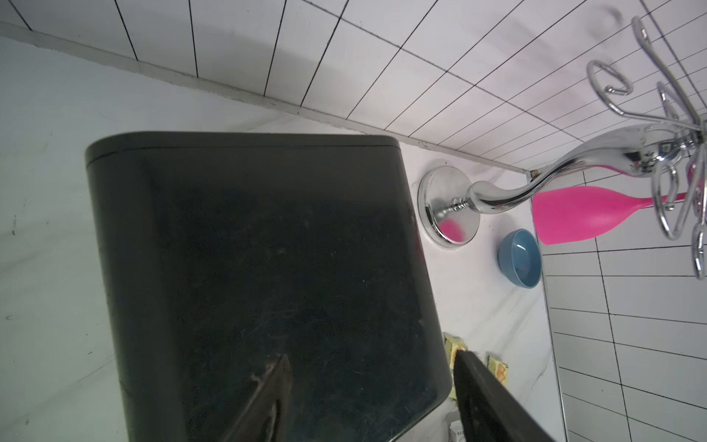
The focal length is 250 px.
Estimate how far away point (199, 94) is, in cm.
31.0
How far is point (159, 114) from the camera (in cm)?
28.5
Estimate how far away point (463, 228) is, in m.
0.499
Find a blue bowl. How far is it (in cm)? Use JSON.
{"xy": [519, 252], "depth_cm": 56.9}
